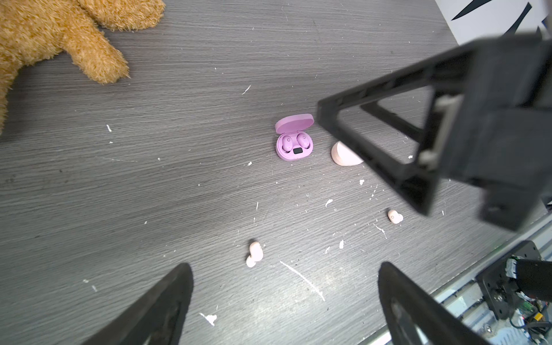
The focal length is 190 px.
Using the gripper's own axes, the move from the fingertips to the lilac charging case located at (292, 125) is 0.016 metres to the right, 0.011 metres up and 0.208 metres forward.
Measured at the fingertips, my distance to the teddy is 0.340 metres.
